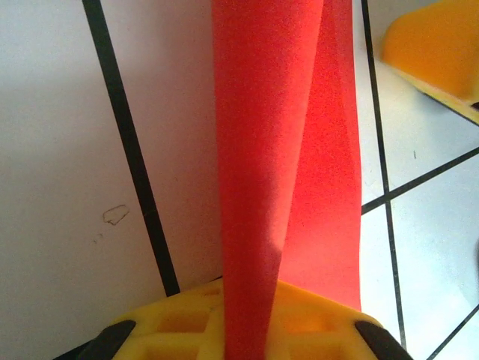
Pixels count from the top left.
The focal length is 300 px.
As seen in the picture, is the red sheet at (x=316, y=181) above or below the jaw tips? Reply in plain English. The red sheet at (x=316, y=181) appears above the jaw tips in the picture.
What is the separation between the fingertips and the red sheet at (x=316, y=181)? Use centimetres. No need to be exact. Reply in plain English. The red sheet at (x=316, y=181) lies roughly 5 centimetres from the fingertips.
